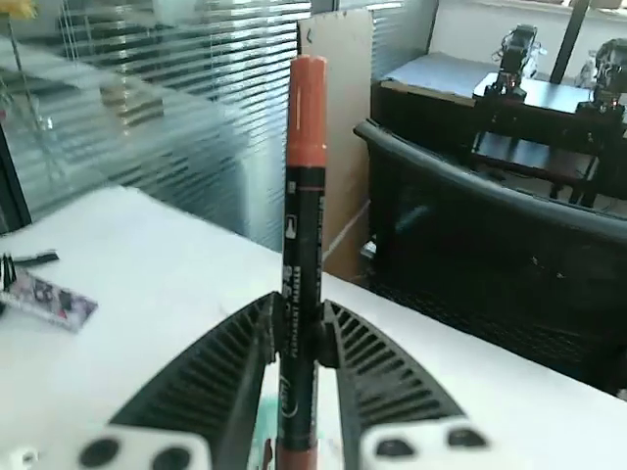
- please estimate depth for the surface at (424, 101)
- 1689 mm
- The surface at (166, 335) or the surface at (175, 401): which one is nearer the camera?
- the surface at (175, 401)
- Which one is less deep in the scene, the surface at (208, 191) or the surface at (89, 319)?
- the surface at (89, 319)
